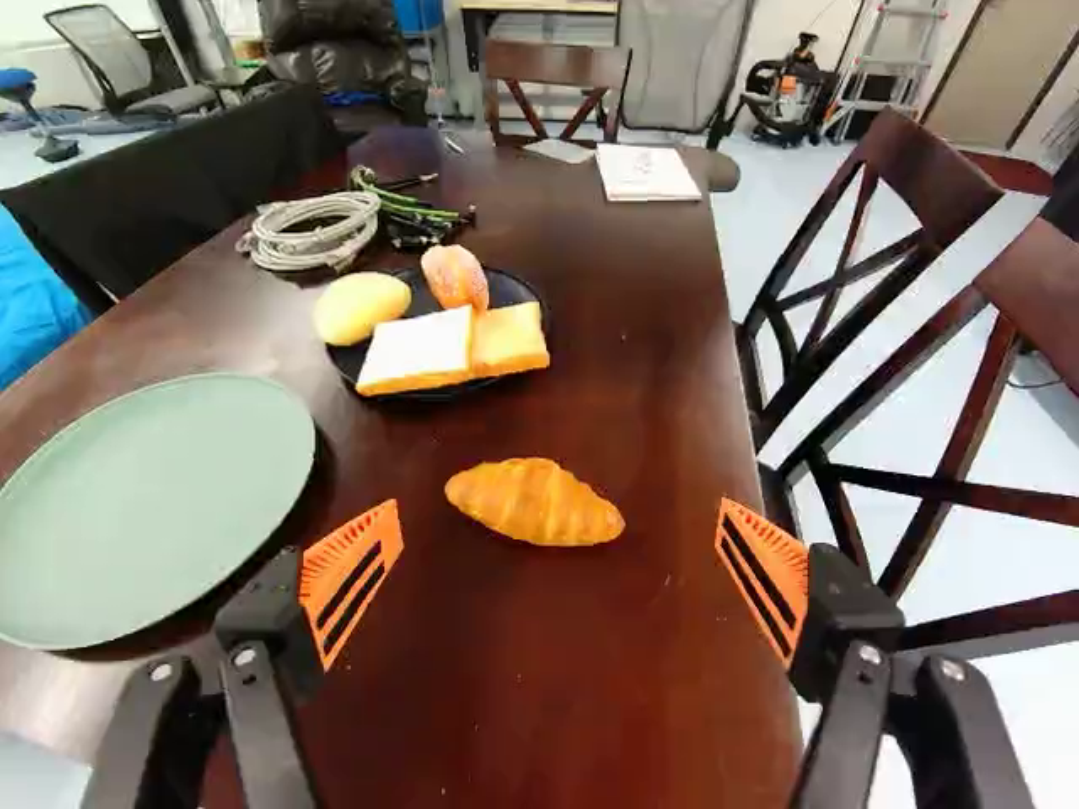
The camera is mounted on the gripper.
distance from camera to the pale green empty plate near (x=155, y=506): 31.0 centimeters
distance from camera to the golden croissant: 29.5 centimeters
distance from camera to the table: 41.6 centimeters
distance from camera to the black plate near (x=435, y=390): 40.4 centimeters
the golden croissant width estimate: 6.5 centimeters
